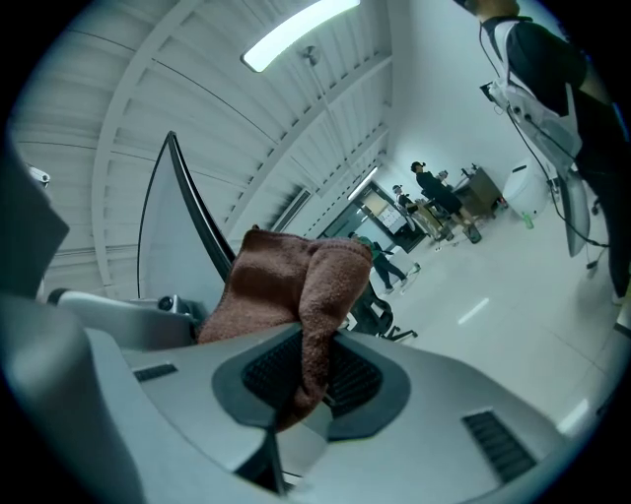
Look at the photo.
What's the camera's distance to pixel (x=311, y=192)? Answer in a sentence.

I'd say 2.66 m.

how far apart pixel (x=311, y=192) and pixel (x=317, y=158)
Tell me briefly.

0.64 m

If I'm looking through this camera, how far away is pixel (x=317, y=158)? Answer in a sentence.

It's roughly 2.50 m from the lens.

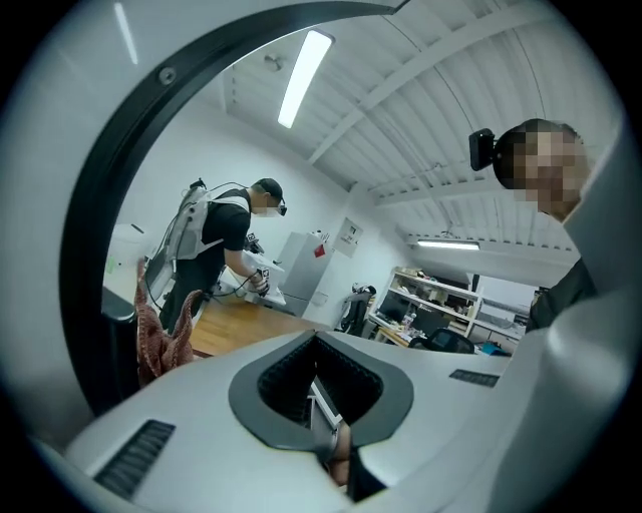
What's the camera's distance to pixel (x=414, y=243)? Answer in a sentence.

I'd say 3.51 m.

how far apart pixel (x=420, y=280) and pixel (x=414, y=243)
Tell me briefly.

1.05 m

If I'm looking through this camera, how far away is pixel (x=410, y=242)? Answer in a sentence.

It's roughly 3.62 m from the lens.

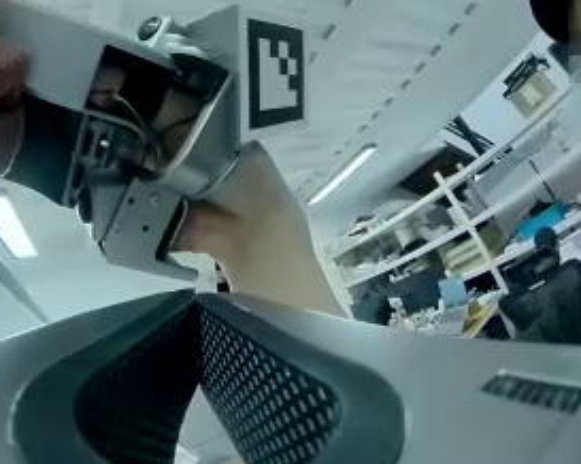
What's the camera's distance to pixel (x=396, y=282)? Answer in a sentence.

I'd say 3.48 m.

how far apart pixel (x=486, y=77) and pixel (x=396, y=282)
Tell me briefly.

2.53 m

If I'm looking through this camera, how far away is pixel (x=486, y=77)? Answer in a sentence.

It's roughly 3.40 m from the lens.

